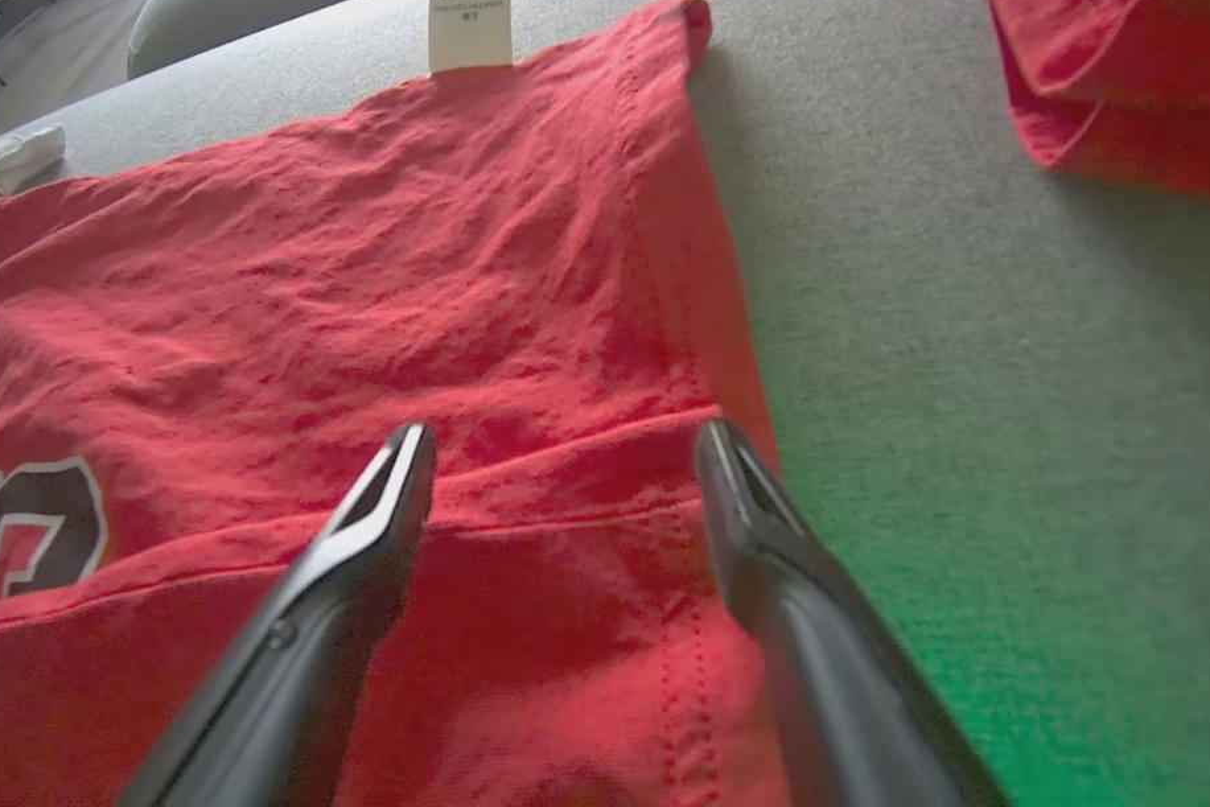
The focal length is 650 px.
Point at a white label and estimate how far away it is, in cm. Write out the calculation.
Pixel: (472, 20)
Endpoints: (429, 25), (511, 21)
Size in the image = √((511 - 429)² + (25 - 21)²) = 82 px
Real size ≈ 2.5 cm
Depth = focal length · real size / size in the image = 650 · 2.5 / 82 = 19.8 cm
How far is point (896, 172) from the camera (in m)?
0.137
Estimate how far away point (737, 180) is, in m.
0.152
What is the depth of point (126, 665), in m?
0.107
